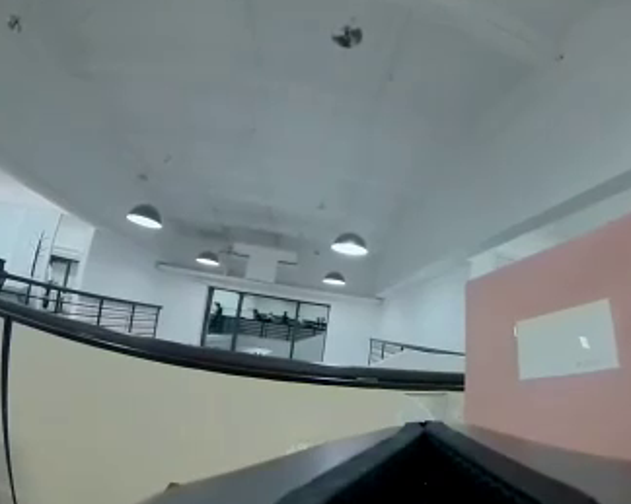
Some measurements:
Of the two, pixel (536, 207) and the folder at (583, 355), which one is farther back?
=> pixel (536, 207)
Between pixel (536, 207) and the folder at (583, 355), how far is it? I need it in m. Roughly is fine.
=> 2.17
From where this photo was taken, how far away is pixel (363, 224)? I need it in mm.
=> 5792
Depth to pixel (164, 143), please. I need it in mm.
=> 4427
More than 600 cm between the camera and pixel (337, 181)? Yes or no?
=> no
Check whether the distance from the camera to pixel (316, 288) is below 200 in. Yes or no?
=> no
